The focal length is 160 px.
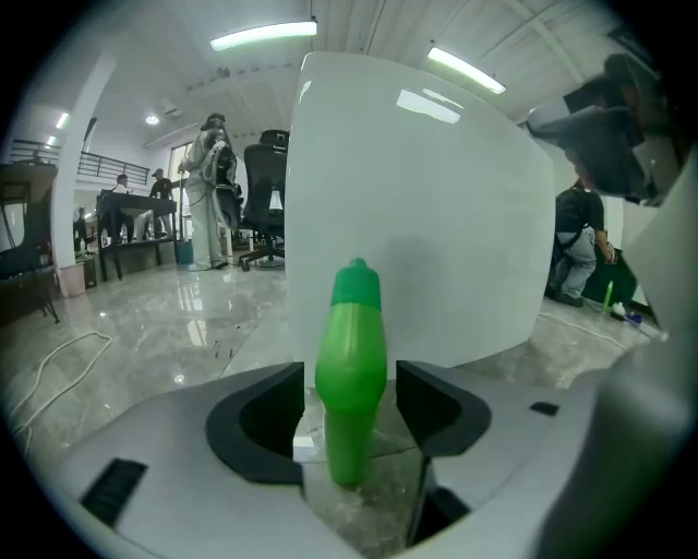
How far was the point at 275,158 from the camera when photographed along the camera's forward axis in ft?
3.50

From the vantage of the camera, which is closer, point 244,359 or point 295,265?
point 295,265

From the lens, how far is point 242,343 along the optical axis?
356 millimetres

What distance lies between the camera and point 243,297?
67.4 centimetres

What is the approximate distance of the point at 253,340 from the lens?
375 millimetres

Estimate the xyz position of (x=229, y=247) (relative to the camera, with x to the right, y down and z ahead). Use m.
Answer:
(-2.074, -0.561, 2.422)

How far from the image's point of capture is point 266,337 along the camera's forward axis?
15.38 inches

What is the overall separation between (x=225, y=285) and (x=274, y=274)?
374 millimetres

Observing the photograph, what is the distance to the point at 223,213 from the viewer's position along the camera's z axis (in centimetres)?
126.7

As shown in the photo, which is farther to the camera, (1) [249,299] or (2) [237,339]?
(1) [249,299]

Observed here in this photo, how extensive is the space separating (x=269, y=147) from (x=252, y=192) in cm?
38.5

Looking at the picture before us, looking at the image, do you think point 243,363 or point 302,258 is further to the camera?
point 243,363

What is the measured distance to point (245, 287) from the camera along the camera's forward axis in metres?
0.82

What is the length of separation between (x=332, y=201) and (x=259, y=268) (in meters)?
1.45

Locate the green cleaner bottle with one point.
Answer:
(350, 371)

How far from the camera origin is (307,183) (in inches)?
7.66

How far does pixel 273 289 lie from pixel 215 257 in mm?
1142

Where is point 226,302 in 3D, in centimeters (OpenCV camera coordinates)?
(-53.1, 9.8, 60.3)
